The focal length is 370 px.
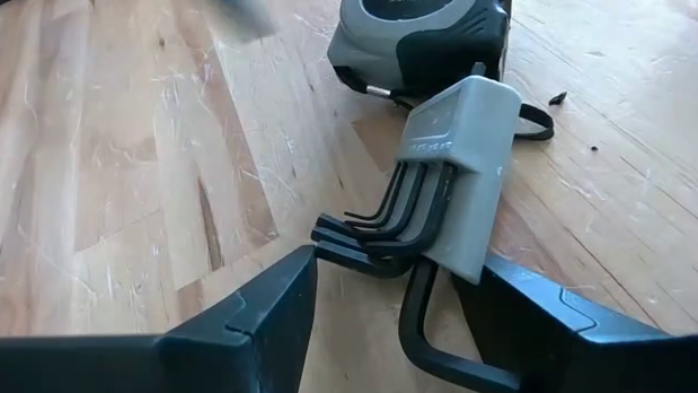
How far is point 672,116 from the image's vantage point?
0.113m

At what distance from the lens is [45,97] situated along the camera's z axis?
22.1 cm

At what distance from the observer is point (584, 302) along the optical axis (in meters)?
0.068

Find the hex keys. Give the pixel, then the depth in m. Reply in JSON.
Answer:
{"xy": [440, 207], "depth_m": 0.090}

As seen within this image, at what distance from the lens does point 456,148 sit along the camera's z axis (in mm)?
86

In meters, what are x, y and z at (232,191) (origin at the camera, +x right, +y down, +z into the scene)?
(-0.046, -0.002, 0.144)

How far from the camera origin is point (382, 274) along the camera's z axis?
101mm

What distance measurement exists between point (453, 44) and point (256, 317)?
9.2cm

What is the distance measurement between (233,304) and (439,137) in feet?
0.204

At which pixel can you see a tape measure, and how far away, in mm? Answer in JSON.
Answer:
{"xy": [422, 33], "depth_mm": 110}

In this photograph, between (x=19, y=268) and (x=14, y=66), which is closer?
(x=19, y=268)

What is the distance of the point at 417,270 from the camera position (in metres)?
0.096

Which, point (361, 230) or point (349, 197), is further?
point (349, 197)

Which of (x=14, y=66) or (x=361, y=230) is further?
(x=14, y=66)

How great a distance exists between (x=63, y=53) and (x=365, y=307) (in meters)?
0.272

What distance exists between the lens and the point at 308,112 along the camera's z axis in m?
0.156

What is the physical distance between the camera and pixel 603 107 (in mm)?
121

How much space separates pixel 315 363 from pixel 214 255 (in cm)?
5.4

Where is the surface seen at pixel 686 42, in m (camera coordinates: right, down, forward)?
(0.118, -0.054, 0.125)
